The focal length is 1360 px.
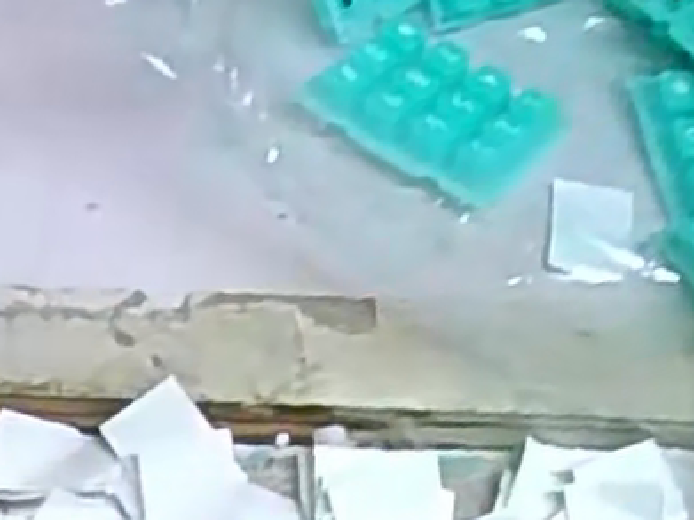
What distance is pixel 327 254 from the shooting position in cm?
32.7

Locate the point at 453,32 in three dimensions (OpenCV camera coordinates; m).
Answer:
(0.030, -0.063, 0.379)

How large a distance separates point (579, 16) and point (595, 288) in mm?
101

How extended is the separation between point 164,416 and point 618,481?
3.98 inches

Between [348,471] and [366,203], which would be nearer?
[348,471]

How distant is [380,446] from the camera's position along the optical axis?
1.002 feet

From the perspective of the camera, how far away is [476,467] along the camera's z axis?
0.309 m

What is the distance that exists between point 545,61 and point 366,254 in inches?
3.45

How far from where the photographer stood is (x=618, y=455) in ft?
1.002

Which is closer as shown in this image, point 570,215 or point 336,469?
point 336,469

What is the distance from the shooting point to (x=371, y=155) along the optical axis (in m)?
0.341

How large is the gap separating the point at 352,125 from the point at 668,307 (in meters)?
0.090

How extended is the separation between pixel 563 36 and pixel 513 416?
0.130 metres

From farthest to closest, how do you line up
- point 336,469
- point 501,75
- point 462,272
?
point 501,75 > point 462,272 > point 336,469

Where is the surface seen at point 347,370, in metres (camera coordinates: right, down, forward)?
(0.000, 0.025, 0.308)

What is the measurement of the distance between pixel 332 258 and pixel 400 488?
0.060 meters

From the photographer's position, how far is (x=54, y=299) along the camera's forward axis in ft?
1.024

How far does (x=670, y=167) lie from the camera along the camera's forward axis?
34.7 centimetres

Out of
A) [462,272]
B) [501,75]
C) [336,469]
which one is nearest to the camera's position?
[336,469]

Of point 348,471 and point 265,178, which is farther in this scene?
point 265,178

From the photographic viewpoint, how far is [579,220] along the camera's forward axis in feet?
1.112

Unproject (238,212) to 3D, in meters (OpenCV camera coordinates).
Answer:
(-0.026, -0.012, 0.330)

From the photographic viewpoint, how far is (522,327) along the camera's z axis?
0.318 meters
